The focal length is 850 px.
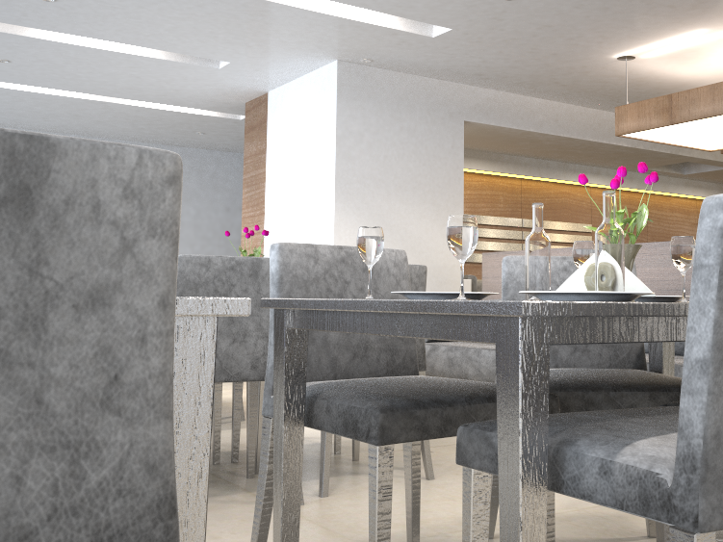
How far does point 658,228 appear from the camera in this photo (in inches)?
408

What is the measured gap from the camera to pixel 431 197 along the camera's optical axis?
7.03 meters

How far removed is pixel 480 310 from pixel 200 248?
990cm

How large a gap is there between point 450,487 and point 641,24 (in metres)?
3.87

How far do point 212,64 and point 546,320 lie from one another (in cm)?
626

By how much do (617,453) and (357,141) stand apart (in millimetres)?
5761

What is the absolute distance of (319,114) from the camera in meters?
6.83

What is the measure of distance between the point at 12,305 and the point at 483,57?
6.10 metres

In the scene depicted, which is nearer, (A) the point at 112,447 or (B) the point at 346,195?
(A) the point at 112,447

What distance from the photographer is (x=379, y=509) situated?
151cm

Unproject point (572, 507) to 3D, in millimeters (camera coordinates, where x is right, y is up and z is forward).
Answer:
(653, -731, 2653)

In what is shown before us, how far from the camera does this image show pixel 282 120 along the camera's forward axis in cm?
742

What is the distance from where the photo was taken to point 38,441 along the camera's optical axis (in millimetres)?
691

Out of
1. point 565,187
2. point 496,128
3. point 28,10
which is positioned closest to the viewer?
point 28,10

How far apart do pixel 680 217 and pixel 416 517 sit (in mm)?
9428

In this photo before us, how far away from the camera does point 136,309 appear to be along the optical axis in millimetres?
727

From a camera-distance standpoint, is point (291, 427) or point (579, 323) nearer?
point (579, 323)

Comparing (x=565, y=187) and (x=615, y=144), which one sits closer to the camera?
(x=615, y=144)

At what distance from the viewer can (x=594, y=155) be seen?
8.82 m

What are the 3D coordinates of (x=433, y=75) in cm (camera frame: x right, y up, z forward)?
(60, 163, 699)

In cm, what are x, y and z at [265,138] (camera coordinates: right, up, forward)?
(-87, 121, 774)

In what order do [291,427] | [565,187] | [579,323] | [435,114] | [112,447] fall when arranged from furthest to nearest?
[565,187] → [435,114] → [291,427] → [579,323] → [112,447]

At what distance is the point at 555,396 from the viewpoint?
69.5 inches
